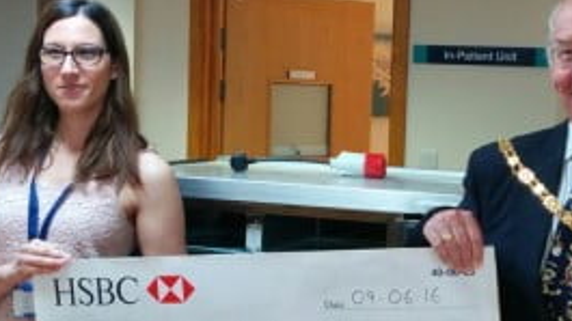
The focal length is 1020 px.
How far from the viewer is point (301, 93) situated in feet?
18.3

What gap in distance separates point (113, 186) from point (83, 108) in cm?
15

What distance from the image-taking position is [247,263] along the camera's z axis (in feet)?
5.41

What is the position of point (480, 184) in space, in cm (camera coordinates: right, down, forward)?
(31, 4, 158)

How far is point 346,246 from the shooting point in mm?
2054

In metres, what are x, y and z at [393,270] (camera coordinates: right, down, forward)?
(0.17, 0.17, 1.56)

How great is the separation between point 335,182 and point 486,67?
2509 mm

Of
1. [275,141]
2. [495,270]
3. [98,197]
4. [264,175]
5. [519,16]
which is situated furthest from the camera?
[275,141]

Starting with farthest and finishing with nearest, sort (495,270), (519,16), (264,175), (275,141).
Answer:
(275,141)
(519,16)
(264,175)
(495,270)

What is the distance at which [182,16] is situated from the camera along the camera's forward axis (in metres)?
4.90

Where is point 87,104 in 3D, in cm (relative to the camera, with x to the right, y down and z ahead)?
(-34, -10, 178)

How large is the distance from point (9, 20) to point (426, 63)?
7.89 feet

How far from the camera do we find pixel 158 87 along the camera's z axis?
16.1ft

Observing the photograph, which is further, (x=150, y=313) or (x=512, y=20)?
(x=512, y=20)

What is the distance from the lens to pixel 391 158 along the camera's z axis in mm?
4647

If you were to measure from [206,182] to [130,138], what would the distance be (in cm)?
30

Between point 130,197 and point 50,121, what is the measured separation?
21 cm

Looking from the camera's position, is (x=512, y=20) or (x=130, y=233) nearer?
(x=130, y=233)

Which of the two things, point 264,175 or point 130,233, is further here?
point 264,175

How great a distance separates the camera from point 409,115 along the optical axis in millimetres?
4580

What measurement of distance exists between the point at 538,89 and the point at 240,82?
155 centimetres

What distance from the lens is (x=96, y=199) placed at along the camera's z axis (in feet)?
5.73

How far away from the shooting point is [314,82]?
18.4 ft
